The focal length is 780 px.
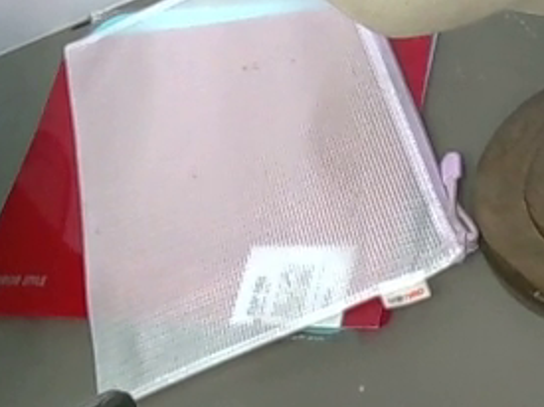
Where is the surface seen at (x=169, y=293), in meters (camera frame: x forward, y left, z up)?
(0.498, 0.063, -0.057)

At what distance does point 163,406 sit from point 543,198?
0.835ft

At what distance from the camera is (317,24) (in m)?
0.57

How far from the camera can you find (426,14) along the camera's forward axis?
18.4cm

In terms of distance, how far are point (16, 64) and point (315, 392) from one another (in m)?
0.42

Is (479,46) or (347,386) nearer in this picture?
(347,386)

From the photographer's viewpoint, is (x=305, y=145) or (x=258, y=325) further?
(x=305, y=145)

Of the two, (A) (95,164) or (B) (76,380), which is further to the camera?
(A) (95,164)

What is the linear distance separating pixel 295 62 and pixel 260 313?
191mm

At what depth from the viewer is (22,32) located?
70.4 centimetres

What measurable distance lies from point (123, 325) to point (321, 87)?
20.3 cm

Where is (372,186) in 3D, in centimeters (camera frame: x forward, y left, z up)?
(47.4, -6.2, 1.0)

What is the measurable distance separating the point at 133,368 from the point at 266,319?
8.9 cm

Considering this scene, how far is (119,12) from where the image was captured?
0.67 meters

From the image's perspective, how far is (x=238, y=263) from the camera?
1.601ft

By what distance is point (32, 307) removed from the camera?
543 mm

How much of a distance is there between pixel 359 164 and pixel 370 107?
4.3 centimetres

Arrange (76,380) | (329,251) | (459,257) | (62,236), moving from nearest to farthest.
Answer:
(459,257)
(329,251)
(76,380)
(62,236)

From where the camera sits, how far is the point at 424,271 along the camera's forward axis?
42.6 centimetres

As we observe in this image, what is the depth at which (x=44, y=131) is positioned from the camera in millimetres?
640

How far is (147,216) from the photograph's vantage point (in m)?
0.54

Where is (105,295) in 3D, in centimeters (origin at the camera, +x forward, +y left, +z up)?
(52.0, 10.6, -6.1)

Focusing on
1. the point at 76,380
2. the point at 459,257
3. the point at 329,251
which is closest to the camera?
the point at 459,257
